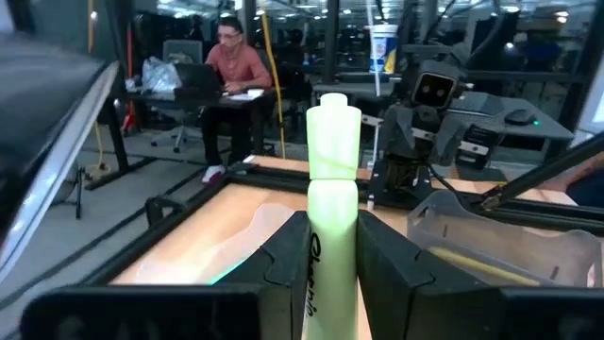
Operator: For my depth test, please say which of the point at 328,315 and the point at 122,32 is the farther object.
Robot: The point at 122,32
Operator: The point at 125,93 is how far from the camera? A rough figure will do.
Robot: 2.2 meters
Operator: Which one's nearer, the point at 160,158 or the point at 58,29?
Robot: The point at 160,158
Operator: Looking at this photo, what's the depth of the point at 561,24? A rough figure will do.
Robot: 2.7 meters
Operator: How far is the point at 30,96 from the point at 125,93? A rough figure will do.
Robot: 2.4 meters
